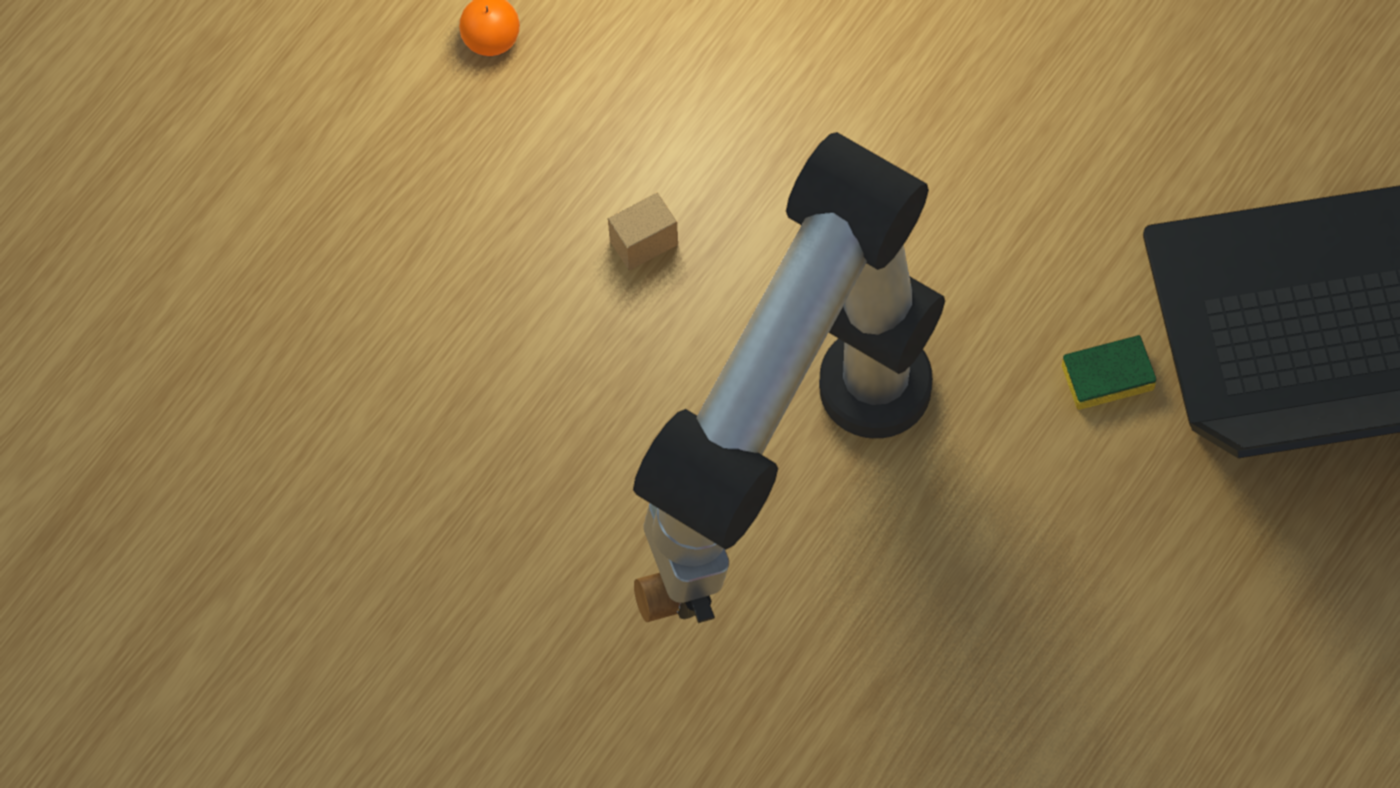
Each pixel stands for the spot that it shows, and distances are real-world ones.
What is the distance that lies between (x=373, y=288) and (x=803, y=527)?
0.533m

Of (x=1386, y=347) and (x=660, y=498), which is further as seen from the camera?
(x=1386, y=347)

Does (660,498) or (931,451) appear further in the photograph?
(931,451)

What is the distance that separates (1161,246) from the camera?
12.101 ft

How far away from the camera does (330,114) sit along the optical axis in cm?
378.7

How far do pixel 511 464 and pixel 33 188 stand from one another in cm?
61.9

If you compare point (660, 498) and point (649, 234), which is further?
point (649, 234)

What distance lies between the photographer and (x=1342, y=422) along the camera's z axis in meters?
3.458

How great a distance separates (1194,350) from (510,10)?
0.826 meters

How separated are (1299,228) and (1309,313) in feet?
0.331

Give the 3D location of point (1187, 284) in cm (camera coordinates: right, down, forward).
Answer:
(51.5, -11.6, 366.9)

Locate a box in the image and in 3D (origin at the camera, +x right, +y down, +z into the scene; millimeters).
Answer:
(643, 231), at (-60, -171, 3660)

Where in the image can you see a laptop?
(1285, 320)

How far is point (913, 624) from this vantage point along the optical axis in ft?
11.577

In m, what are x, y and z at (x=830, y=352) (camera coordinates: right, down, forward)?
(0.136, -0.043, 3.618)

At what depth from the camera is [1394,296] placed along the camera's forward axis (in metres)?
3.658

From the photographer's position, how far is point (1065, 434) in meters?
3.613

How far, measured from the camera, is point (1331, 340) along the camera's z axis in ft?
11.935

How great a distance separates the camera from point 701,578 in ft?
10.472
